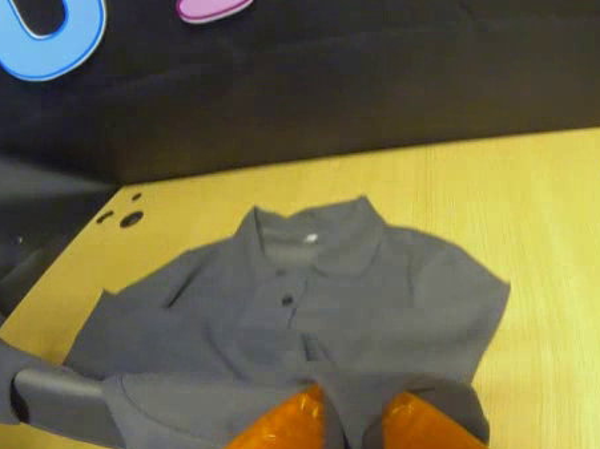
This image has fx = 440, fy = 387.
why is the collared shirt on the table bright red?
it isn't red, the collared shirt is grey.

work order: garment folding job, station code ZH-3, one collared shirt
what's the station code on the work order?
it's ZH-3

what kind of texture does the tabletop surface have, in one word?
woodgrain

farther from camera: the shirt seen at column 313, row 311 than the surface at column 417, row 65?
No.

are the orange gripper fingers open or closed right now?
open, with a gap between them

